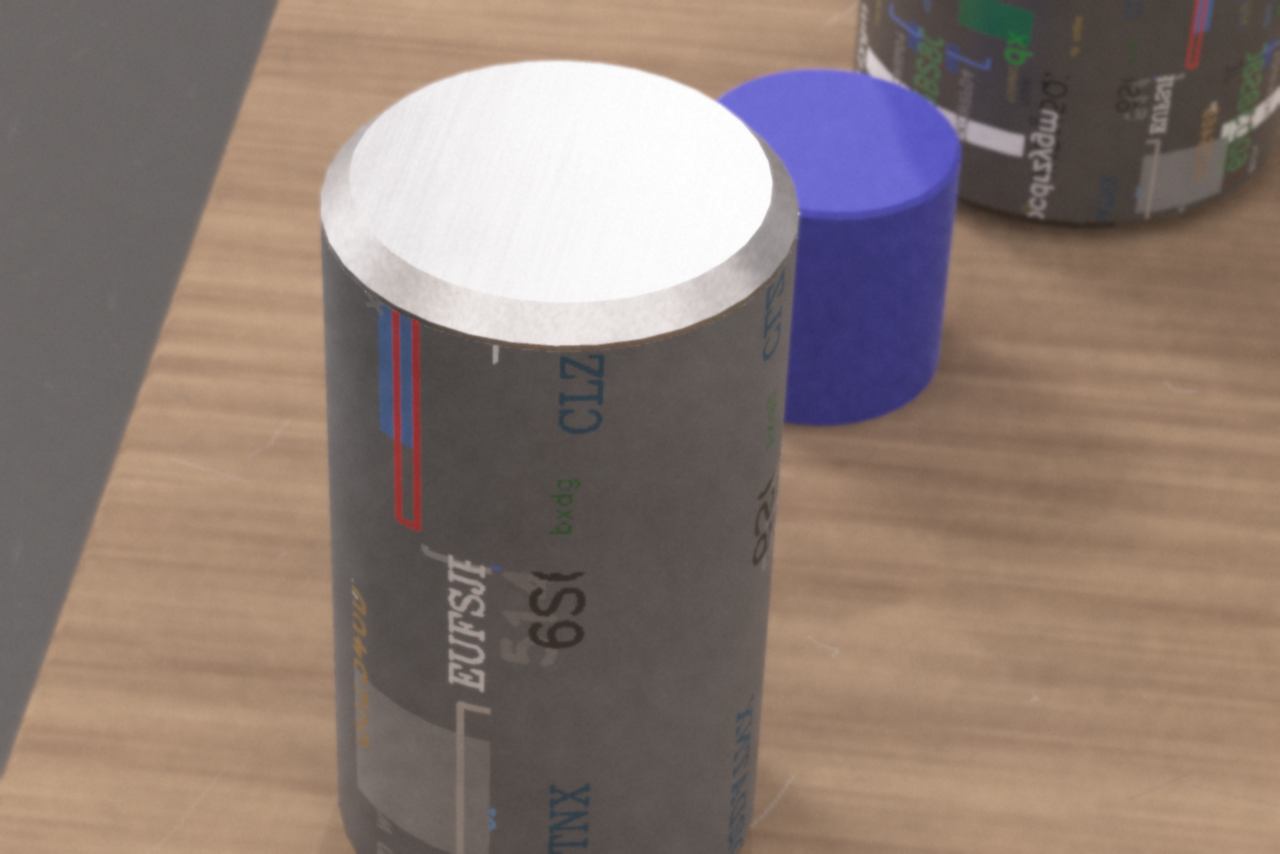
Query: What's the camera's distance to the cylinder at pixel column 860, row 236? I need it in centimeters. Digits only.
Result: 59.6
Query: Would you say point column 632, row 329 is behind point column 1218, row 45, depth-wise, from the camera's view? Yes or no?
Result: no
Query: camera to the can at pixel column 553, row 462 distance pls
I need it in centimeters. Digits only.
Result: 45.7
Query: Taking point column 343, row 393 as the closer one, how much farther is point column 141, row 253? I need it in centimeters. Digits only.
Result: 134.8
